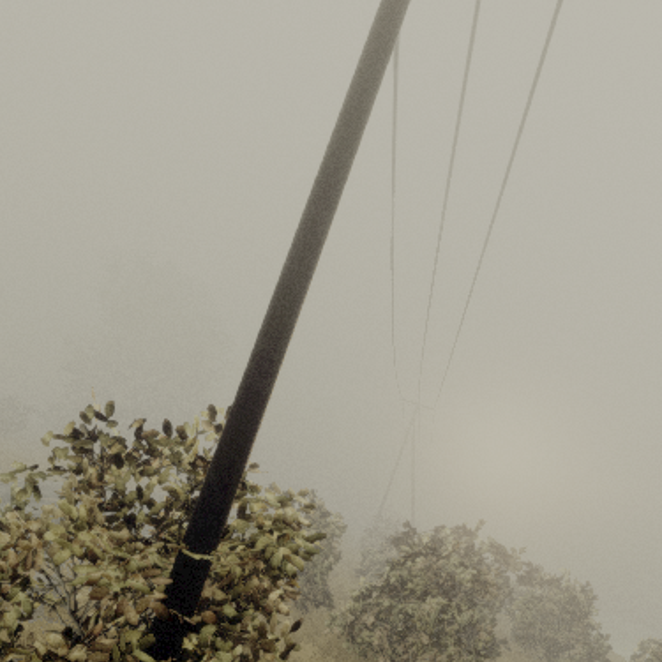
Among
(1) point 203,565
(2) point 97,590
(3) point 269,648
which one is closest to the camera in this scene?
(2) point 97,590

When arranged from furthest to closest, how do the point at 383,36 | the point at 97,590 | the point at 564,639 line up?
the point at 564,639
the point at 383,36
the point at 97,590

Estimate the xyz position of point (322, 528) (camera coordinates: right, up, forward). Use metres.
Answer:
(-0.25, -5.38, 14.49)

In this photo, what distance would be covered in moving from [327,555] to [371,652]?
3.36m

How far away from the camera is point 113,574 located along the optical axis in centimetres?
356

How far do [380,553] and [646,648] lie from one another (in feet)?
30.0

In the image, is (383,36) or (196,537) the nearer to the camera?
(196,537)

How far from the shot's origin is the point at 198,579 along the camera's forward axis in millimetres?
3972

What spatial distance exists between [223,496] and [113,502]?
4.18ft

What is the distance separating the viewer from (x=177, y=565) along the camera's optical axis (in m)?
3.99

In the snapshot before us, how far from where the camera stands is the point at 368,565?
2073cm

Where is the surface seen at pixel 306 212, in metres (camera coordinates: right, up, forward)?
(-0.21, 0.90, 4.79)

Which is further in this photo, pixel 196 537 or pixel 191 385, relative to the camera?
pixel 191 385

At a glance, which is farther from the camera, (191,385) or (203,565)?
(191,385)

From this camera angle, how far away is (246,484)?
176 inches

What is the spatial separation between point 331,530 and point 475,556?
12.7ft

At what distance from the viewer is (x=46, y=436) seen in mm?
4178

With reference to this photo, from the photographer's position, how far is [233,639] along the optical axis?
4.54 m

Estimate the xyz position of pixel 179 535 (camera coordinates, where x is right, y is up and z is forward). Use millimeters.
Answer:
(-1389, -1889, 4883)

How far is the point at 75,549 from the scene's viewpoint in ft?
12.1
